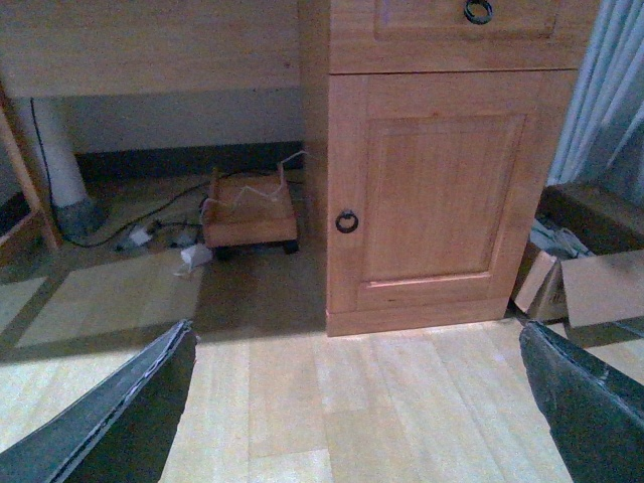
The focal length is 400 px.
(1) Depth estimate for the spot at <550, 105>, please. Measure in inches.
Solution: ~26 in
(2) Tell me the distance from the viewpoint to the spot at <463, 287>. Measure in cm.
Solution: ~81 cm
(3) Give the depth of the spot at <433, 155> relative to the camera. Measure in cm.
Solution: ~69 cm
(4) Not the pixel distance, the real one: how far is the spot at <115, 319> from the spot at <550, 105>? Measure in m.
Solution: ~1.02 m
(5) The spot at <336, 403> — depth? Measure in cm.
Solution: ~74 cm
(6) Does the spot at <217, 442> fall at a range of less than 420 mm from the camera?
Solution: no
